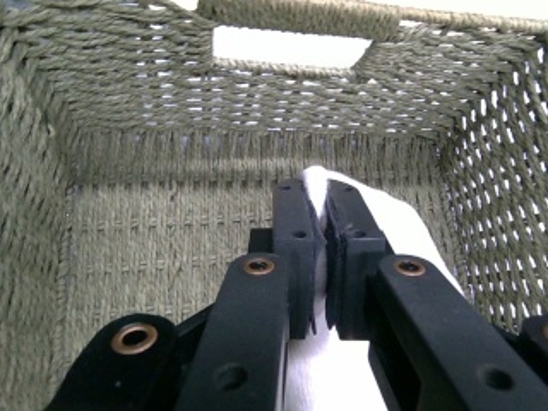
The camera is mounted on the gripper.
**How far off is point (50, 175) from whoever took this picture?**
0.198 m

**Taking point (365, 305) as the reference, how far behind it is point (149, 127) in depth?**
0.157 m

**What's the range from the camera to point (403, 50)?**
0.189 m

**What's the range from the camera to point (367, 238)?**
0.083 m

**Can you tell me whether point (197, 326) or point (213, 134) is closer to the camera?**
point (197, 326)

